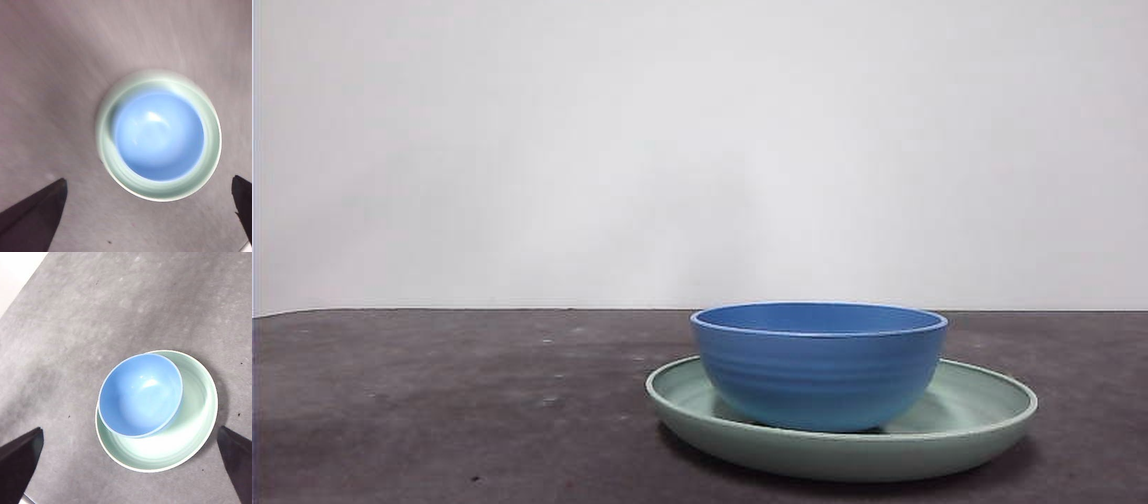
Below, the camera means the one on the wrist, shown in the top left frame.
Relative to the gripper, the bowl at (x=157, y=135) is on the right.
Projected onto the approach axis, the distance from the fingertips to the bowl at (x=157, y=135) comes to 10.3 inches.
